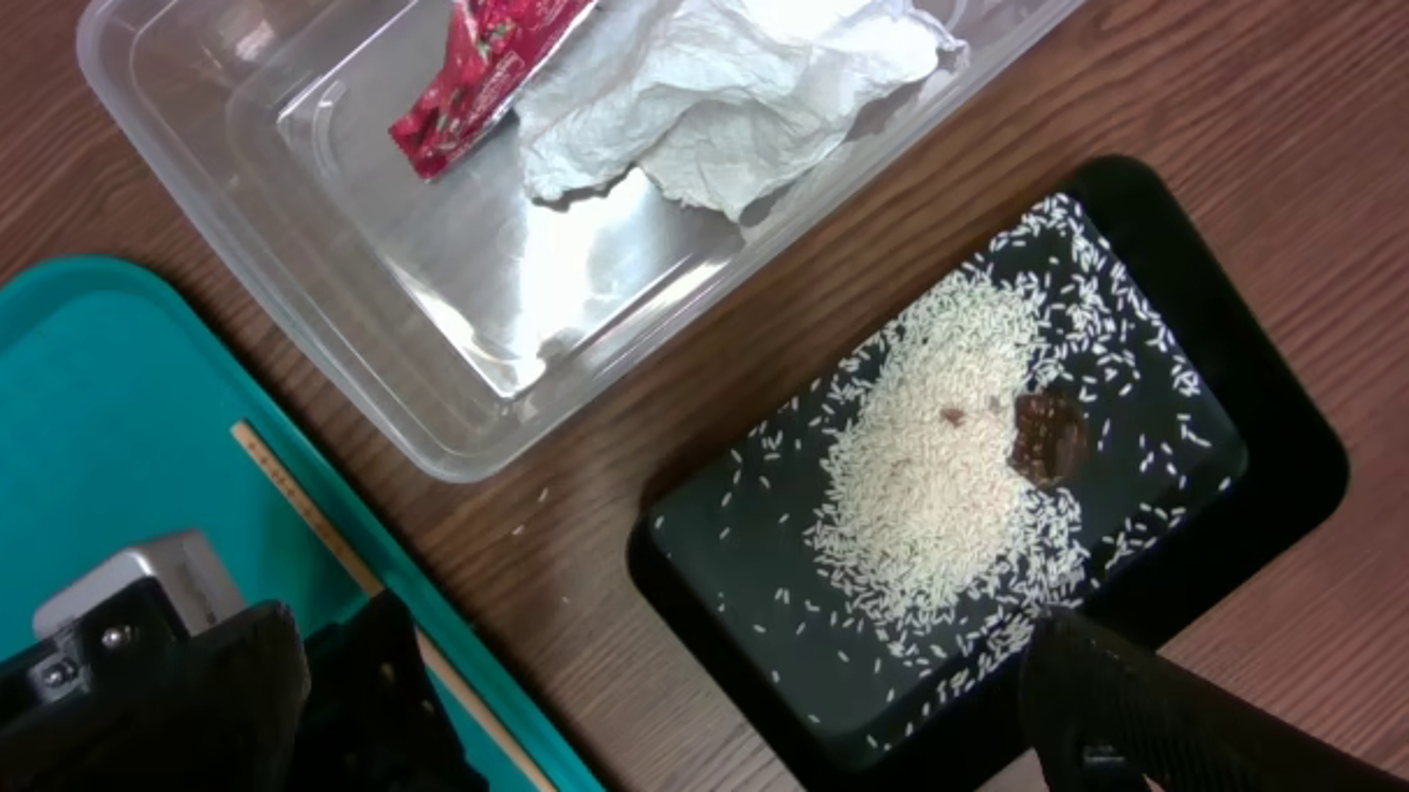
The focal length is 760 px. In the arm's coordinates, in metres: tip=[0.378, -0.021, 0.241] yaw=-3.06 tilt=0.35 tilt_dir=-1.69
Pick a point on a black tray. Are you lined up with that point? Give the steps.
Black tray: pixel (1277, 456)
Spot straight below the gripper: (623, 400)
Offset right in the picture ≈ 0.301 m
Offset up in the picture ≈ -0.026 m
Picture right, in the arm's axes = (cos(yaw), sin(yaw)) = (cos(-3.06), sin(-3.06)) = (-0.997, -0.082)
Picture up, in the arm's axes = (-sin(yaw), cos(yaw)) = (0.082, -0.997)
Move = offset right * picture right + offset up * picture up = 0.301 * (-0.997, -0.082) + (-0.026) * (0.082, -0.997) = (-0.302, 0.001) m
New position = tip + move = (0.378, -0.021) + (-0.302, 0.001) = (0.076, -0.020) m
Distance to move = sqrt((-0.302)^2 + 0.001^2) = 0.302 m
Lined up (within 0.02 m)? 0.302 >= 0.02, so no
